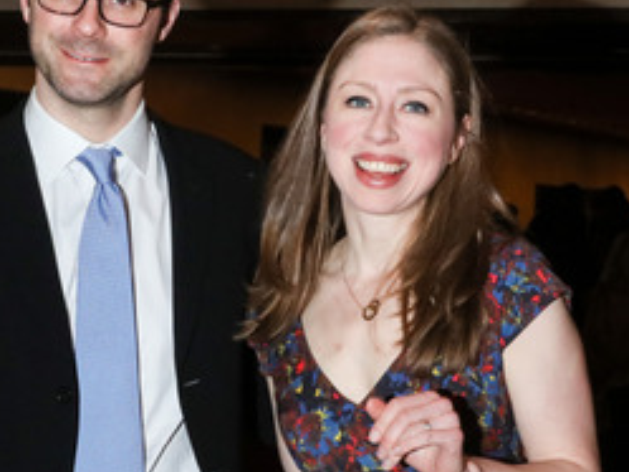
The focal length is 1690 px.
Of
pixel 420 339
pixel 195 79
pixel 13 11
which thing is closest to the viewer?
pixel 420 339

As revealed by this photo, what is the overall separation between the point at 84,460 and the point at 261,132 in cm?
752

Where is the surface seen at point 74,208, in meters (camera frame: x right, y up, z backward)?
(-0.35, 0.04, -2.44)

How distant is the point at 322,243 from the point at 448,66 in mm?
329

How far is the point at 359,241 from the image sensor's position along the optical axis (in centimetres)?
236

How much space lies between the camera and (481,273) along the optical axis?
7.36 feet

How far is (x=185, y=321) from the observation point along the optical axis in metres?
2.45

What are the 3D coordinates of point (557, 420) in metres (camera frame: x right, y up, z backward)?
(0.31, -0.24, -2.18)

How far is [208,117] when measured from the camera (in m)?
9.93

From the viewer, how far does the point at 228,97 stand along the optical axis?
32.3 feet

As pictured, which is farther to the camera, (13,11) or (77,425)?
(13,11)

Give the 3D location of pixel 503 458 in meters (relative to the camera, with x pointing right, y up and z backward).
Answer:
(0.25, -0.29, -2.25)

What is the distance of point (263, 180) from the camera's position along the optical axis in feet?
8.62

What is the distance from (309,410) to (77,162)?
0.49 meters

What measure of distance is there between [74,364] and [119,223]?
0.21 m

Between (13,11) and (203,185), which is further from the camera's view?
(13,11)

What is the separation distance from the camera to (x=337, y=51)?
2.34m

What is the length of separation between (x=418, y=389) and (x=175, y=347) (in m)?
0.39

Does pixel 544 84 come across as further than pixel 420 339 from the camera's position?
Yes

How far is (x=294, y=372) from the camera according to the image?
7.72ft

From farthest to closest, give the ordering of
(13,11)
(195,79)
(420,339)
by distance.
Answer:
(195,79)
(13,11)
(420,339)

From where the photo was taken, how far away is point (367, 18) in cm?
231

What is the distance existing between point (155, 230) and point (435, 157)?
48 cm
